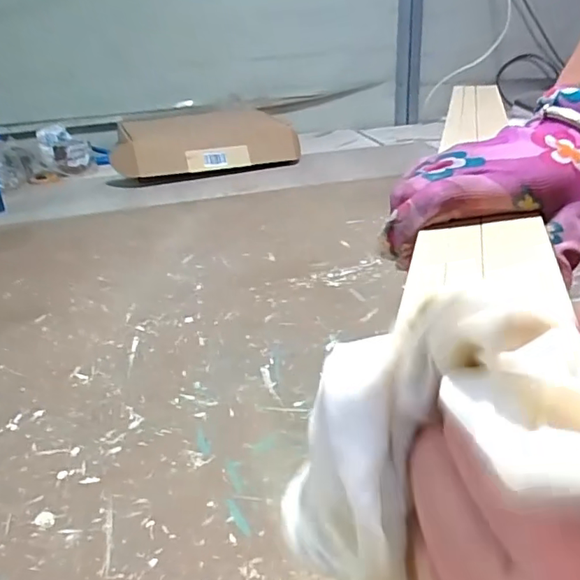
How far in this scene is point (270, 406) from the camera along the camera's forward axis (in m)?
0.470

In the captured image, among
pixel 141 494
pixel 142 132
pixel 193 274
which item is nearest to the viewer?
pixel 141 494

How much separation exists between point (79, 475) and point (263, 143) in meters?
0.961

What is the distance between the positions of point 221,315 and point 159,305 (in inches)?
3.35

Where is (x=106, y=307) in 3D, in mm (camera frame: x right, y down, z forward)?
(-228, 21, 662)

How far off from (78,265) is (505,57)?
53.01 inches

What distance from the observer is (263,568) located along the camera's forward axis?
327 mm

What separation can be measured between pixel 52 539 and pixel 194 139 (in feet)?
3.340

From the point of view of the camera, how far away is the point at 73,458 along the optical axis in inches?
16.71

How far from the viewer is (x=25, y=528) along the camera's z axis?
36.5 centimetres

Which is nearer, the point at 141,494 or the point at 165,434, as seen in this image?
the point at 141,494

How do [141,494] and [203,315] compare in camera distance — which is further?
[203,315]

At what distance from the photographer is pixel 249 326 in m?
0.599

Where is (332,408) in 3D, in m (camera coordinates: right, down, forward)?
(0.011, 0.031, 0.137)

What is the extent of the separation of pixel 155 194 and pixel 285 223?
453 millimetres

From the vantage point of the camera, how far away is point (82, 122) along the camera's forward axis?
4.834 ft

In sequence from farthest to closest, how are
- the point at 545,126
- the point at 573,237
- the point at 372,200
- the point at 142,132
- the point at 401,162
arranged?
the point at 401,162 → the point at 142,132 → the point at 372,200 → the point at 545,126 → the point at 573,237

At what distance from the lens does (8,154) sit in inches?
48.99

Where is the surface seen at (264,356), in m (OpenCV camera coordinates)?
(-0.026, 0.068, 0.543)

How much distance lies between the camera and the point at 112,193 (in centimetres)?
120.5

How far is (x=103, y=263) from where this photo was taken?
797mm

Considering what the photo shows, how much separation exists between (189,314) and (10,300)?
0.260 meters

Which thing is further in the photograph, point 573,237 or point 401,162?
point 401,162
